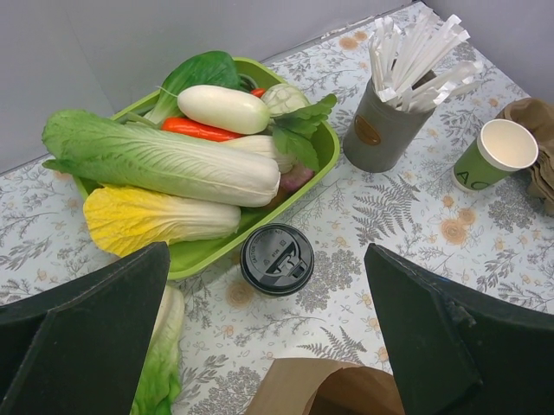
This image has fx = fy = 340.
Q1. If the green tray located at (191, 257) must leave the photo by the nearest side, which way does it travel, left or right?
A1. left

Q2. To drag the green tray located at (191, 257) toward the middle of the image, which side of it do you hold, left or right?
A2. right

